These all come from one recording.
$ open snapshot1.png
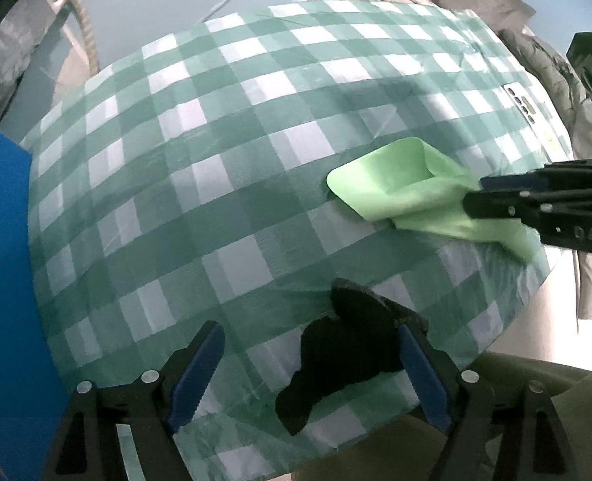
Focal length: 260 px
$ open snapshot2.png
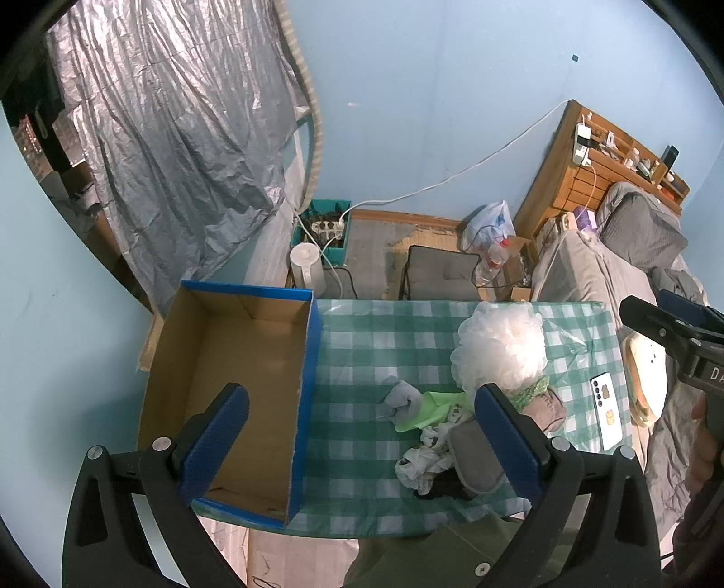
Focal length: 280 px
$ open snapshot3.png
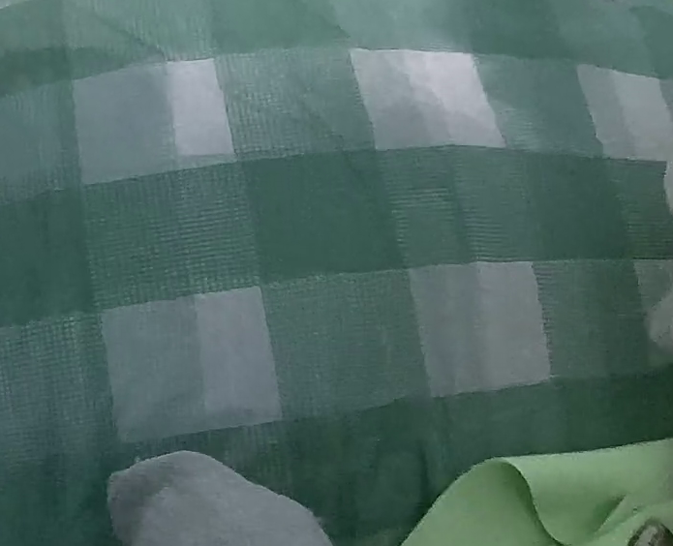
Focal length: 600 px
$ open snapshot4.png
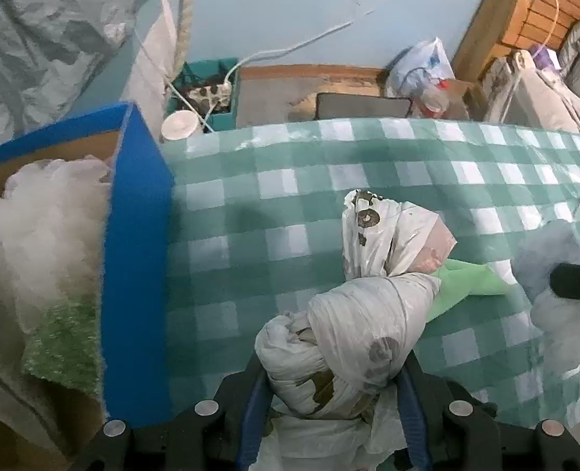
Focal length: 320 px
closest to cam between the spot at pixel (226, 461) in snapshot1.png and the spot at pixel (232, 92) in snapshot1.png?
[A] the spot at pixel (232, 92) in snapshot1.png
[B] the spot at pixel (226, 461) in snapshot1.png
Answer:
B
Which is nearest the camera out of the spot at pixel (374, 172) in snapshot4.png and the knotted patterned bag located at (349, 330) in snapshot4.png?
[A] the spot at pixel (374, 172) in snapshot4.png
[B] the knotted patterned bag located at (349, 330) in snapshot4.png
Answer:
B
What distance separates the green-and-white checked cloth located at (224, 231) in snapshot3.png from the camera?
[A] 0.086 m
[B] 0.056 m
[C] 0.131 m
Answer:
C
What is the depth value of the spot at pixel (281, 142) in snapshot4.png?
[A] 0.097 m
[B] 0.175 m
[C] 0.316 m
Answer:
C
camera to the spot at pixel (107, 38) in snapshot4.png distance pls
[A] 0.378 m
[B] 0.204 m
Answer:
A
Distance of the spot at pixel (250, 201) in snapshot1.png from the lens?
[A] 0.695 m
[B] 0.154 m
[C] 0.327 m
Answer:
B
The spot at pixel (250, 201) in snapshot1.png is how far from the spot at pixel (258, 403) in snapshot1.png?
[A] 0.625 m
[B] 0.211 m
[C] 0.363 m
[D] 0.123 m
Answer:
D
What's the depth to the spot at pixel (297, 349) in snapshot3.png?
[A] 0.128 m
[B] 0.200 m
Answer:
A
